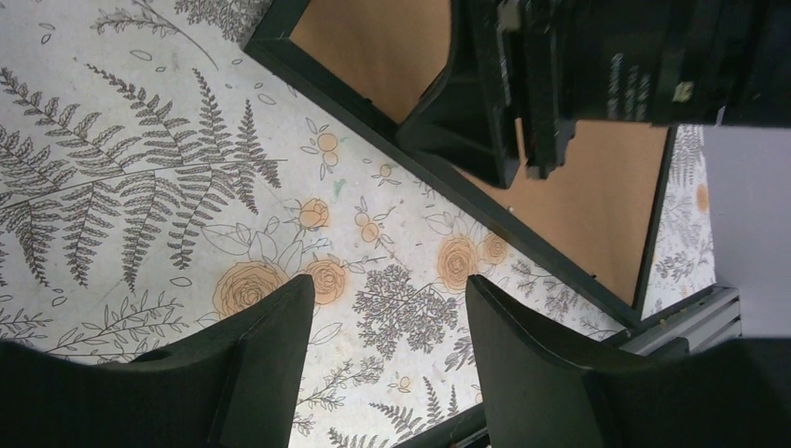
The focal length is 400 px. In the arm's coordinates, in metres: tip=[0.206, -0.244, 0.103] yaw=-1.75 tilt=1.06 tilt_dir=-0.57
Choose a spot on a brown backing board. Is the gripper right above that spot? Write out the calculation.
Brown backing board: pixel (377, 41)
Where the gripper would land: (297, 269)
Gap right in the image ≈ 0.044 m
Gap up in the image ≈ 0.143 m
Image right, in the arm's axes = (cos(yaw), sin(yaw)) = (cos(-1.75), sin(-1.75)) = (-0.178, -0.984)
Image up, in the arm's axes = (-sin(yaw), cos(yaw)) = (0.984, -0.178)
Move = gap right × image right + gap up × image up = 0.044 × (-0.178, -0.984) + 0.143 × (0.984, -0.178) = (0.133, -0.069) m
Target = tip + move = (0.206, -0.244) + (0.133, -0.069) = (0.339, -0.313) m
Distance to move = √(0.133² + (-0.069)²) = 0.150 m
Lined up (within 0.02 m)? 0.150 ≥ 0.02, so no
